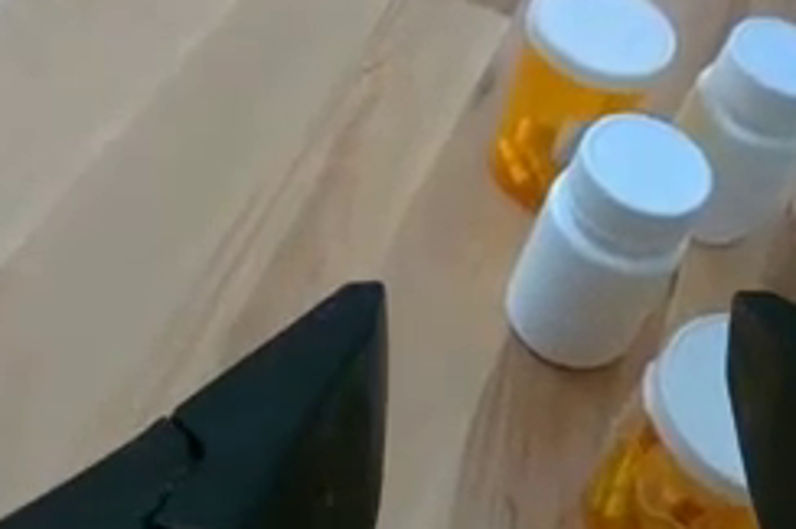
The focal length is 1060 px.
Before I do anything, I need to know how wide the bottle located at (605,249) is.

38 millimeters

What is the true length of the bottle located at (605,249), not its size in pixels?

75 millimeters

how far is it the bottle located at (605,249) to the white cap located at (605,37)

72 millimeters

What is the depth value of the bottle located at (605,249)?

275 millimeters

